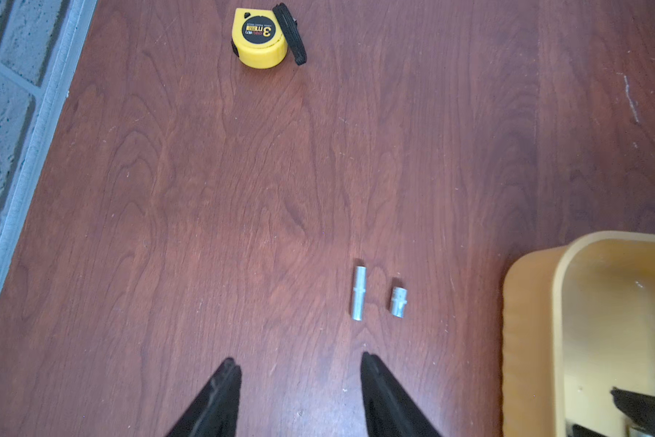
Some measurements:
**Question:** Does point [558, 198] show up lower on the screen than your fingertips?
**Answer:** no

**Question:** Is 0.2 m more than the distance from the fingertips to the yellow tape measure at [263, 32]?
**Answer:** no

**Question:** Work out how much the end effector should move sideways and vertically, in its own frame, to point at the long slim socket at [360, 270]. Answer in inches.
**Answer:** 2.1 in right, 2.3 in down

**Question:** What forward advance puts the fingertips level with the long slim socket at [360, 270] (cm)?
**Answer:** 12.7 cm

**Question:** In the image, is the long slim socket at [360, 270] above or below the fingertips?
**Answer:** above

